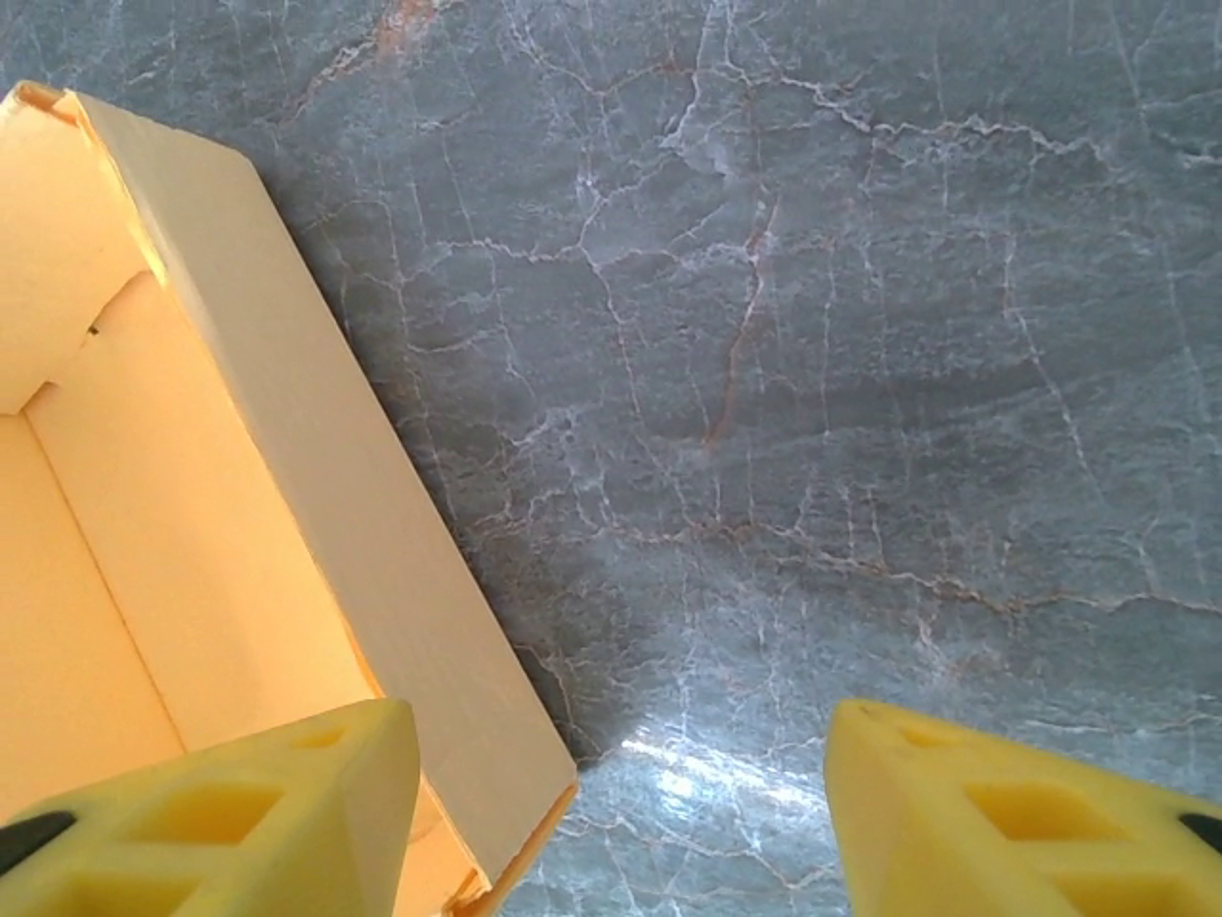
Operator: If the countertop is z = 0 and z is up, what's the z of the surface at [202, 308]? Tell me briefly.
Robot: It's 0.037 m up.
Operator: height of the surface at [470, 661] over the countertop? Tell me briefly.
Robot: It's 0.016 m up.
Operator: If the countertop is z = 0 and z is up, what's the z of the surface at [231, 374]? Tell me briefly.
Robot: It's 0.038 m up.
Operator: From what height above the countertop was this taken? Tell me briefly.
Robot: It's 0.128 m up.
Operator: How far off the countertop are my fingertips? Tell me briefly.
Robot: I'd estimate 0.044 m.
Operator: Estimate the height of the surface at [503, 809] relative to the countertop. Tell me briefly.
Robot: It's 0.027 m up.
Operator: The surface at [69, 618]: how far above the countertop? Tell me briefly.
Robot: Its height is 0.015 m.
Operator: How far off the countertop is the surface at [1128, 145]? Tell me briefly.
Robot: It's 0.000 m up.
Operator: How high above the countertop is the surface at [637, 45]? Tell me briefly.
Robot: Its height is 0.000 m.
